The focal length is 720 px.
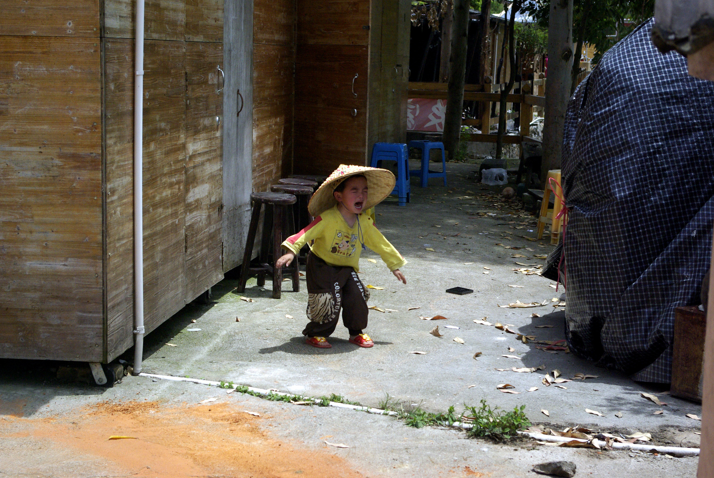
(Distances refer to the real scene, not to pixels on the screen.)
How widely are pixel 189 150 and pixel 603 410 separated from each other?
3.54 meters

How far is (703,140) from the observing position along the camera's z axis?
5.11 metres

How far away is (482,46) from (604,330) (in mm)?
18244

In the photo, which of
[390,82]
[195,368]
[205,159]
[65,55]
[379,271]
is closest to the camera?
[65,55]

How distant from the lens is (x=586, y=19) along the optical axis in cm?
1369

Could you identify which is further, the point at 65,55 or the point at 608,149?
the point at 608,149

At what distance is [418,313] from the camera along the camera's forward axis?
659 cm

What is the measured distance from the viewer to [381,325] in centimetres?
621

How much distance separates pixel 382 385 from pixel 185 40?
9.69 feet

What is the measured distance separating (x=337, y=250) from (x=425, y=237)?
174 inches

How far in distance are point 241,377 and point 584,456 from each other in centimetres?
225

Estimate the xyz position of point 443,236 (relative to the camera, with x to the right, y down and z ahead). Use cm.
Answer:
(120, -4, 998)

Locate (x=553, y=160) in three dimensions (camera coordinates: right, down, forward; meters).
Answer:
(3.38, -1.34, 12.48)

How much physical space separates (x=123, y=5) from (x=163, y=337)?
258cm

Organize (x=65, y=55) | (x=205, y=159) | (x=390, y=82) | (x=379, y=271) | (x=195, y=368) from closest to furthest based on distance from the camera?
(x=65, y=55) → (x=195, y=368) → (x=205, y=159) → (x=379, y=271) → (x=390, y=82)

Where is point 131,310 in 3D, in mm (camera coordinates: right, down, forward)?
(-1473, 464, 4738)

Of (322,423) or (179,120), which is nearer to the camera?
(322,423)

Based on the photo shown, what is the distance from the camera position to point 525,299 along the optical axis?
23.4 feet

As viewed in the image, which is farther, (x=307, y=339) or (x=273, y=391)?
(x=307, y=339)

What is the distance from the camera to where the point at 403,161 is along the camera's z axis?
12.3 meters

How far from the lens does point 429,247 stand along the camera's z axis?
9.30 m

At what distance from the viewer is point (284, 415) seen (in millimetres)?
4281

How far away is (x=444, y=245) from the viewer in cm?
943
